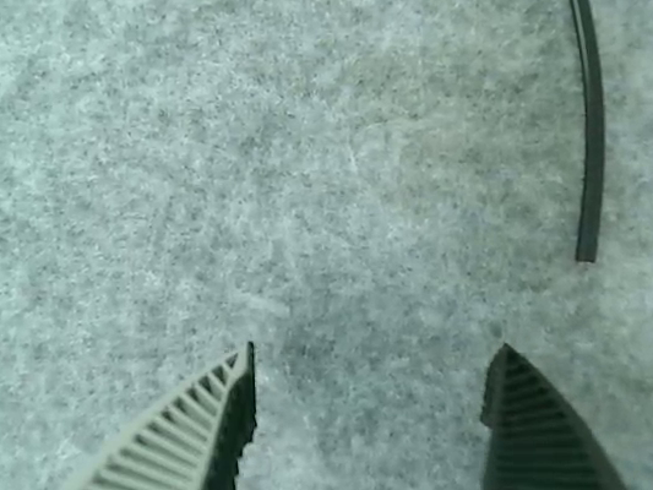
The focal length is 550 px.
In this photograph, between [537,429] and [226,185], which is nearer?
[537,429]

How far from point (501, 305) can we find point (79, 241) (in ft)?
0.405

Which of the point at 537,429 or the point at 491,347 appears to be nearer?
the point at 537,429

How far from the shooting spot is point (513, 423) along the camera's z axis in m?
0.105

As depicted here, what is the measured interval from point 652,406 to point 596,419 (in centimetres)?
1.6

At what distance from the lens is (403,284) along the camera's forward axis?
0.159 meters

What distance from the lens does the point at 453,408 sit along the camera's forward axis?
0.503 feet

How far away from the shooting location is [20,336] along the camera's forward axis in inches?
6.17

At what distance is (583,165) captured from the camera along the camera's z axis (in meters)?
0.164

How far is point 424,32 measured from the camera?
6.73 inches

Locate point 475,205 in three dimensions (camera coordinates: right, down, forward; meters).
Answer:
(0.043, -0.012, 0.163)

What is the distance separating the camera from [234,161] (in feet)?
0.540

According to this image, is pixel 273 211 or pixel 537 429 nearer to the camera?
pixel 537 429

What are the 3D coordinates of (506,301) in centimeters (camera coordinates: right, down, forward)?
(5.1, 1.6, 15.8)

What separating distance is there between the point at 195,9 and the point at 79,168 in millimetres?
60

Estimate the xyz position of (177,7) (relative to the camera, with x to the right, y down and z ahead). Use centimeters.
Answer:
(-4.6, -7.3, 17.3)

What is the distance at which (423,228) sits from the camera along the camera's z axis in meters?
0.161

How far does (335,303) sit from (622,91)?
106 millimetres

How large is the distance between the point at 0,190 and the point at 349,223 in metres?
0.104

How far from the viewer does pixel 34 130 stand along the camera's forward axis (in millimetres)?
166

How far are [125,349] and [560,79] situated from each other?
0.492ft
